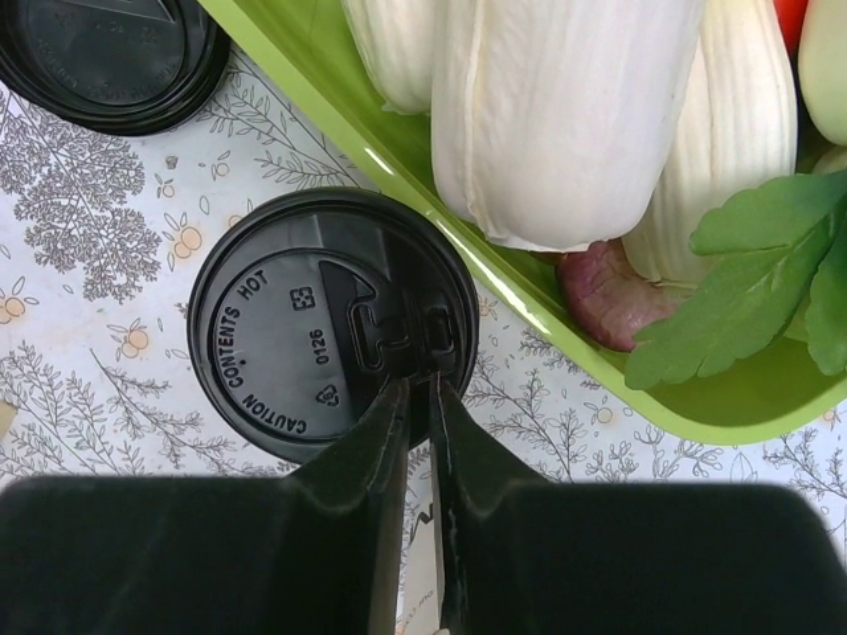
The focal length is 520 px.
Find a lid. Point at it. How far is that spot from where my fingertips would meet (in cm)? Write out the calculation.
Where the fingertips would meet: pixel (419, 390), depth ≈ 14.9 cm
Lid: pixel (334, 294), depth ≈ 14.9 cm
Forward = object depth − fingertip depth = 14.9 − 14.9 = 0.0 cm
Right of the fingertips ≈ -2.4 cm
Down from the fingertips ≈ -2.7 cm
Straight-line distance = √(forward² + right² + down²) = √(0.0² + (-2.4)² + (-2.7)²) = 3.6 cm
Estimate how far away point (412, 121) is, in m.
0.24
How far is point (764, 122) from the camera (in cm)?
15.7
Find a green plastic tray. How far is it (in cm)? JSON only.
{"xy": [769, 404], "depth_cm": 21.7}
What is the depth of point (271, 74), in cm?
17.0
